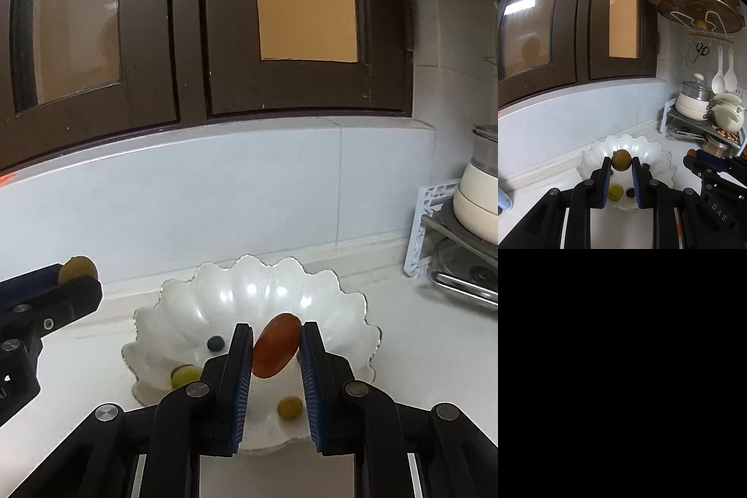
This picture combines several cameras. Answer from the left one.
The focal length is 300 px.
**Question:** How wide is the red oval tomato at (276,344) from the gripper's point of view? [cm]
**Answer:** I'd say 1.7 centimetres.

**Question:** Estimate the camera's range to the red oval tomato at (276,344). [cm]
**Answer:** Roughly 11.9 centimetres.

